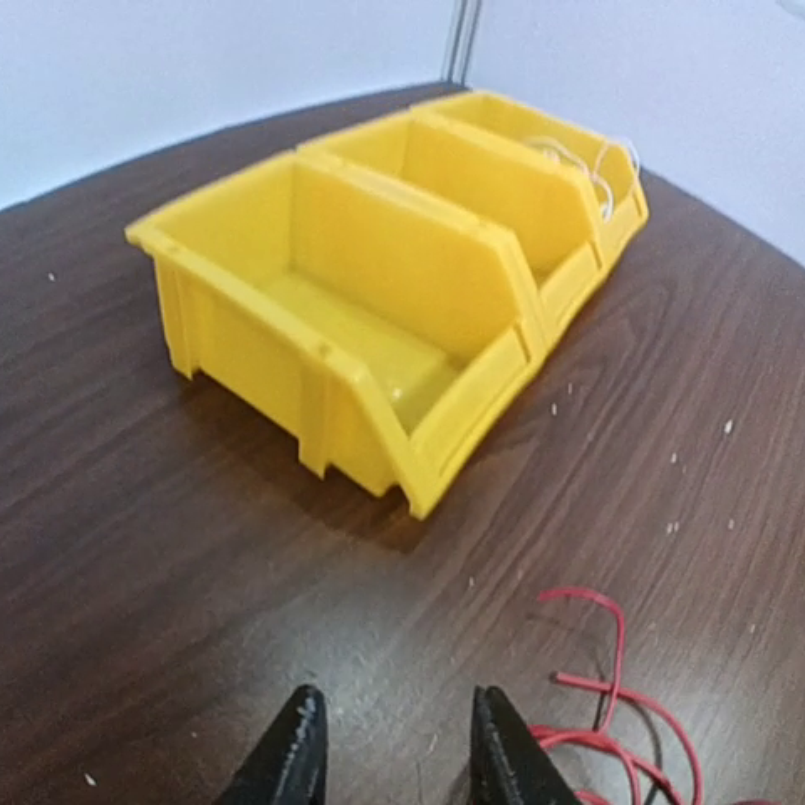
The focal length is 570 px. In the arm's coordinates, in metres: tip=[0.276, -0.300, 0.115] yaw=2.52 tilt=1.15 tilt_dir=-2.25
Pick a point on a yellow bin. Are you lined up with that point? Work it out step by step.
Yellow bin: at (358, 306)
Going straight down, the gripper lands at: (357, 769)
Gap right in the image ≈ -0.011 m
Gap up in the image ≈ 0.247 m
Image right, in the arm's axes = (cos(yaw), sin(yaw)) = (cos(2.52), sin(2.52)) = (-0.813, 0.582)
Image up, in the arm's axes = (-sin(yaw), cos(yaw)) = (-0.582, -0.813)
Move = gap right * image right + gap up * image up = -0.011 * (-0.813, 0.582) + 0.247 * (-0.582, -0.813) = (-0.135, -0.207) m
New position = tip + move = (0.276, -0.300) + (-0.135, -0.207) = (0.141, -0.507) m
Length of the move = sqrt((-0.135)^2 + (-0.207)^2) = 0.247 m
Lined up (within 0.02 m)? 0.247 >= 0.02, so no
